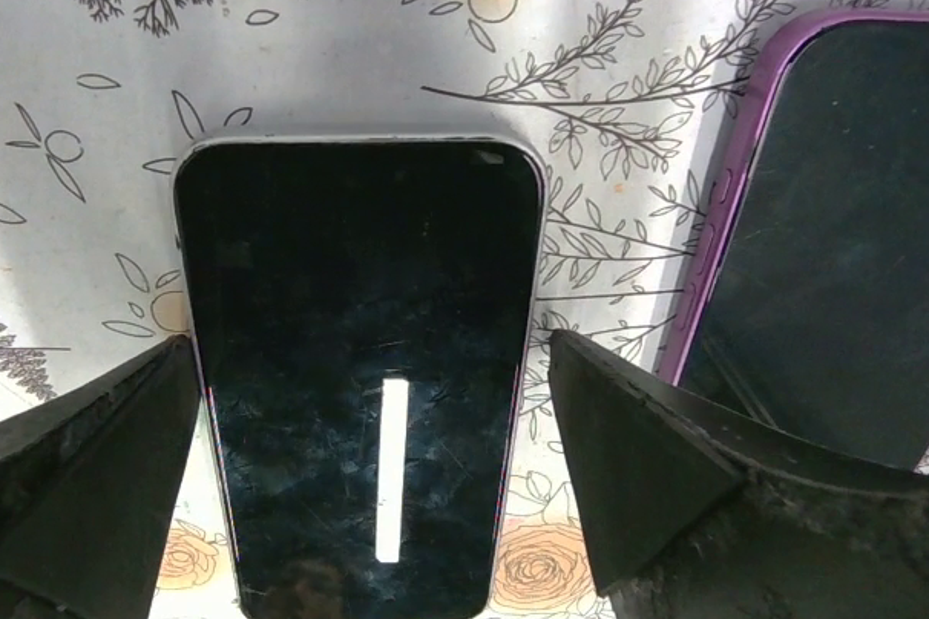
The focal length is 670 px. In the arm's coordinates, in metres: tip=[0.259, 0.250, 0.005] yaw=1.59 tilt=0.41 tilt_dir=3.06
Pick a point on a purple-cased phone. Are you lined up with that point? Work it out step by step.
Purple-cased phone: pixel (811, 25)
Where the gripper would land: (373, 347)
Error right in the image ≈ 0.077 m
Error up in the image ≈ 0.069 m
Image right, in the arm's axes = (cos(yaw), sin(yaw)) = (cos(1.59), sin(1.59)) = (-0.019, 1.000)
Image up, in the arm's axes = (-sin(yaw), cos(yaw)) = (-1.000, -0.019)
Move = error right × image right + error up × image up = 0.077 × (-0.019, 1.000) + 0.069 × (-1.000, -0.019) = (-0.070, 0.076) m
Target = tip + move = (0.259, 0.250) + (-0.070, 0.076) = (0.189, 0.326) m
Distance to move = √((-0.070)² + 0.076²) = 0.103 m
Lined up (within 0.02 m)? 0.103 ≥ 0.02, so no
